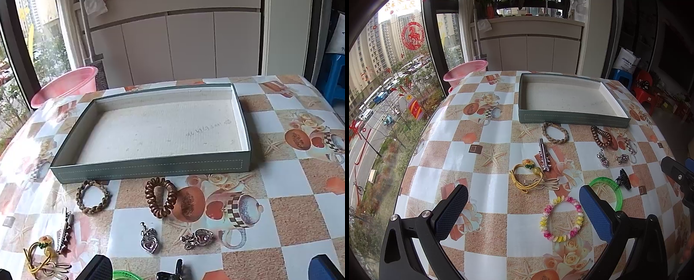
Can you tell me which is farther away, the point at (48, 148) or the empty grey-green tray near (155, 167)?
The point at (48, 148)

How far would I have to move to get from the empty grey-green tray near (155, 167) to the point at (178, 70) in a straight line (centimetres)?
136.7 cm

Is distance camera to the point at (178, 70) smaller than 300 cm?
Yes

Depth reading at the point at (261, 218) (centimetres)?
23.4 cm

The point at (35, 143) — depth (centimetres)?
44.8 cm

